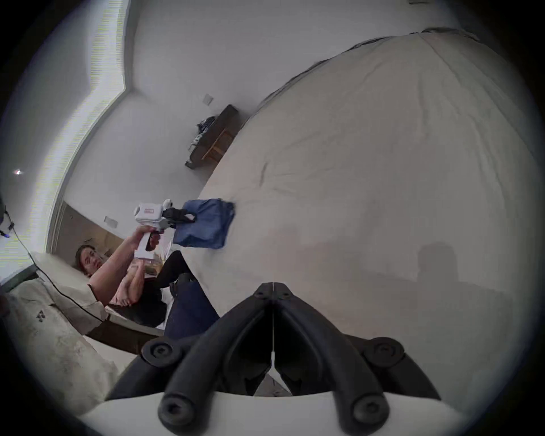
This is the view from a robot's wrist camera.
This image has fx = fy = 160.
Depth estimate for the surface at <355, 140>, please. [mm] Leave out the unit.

274

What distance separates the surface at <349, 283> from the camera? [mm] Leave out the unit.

180

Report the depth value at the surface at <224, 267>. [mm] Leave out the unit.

421

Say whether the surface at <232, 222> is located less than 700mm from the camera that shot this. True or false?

True

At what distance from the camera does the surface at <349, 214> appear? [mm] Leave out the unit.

225

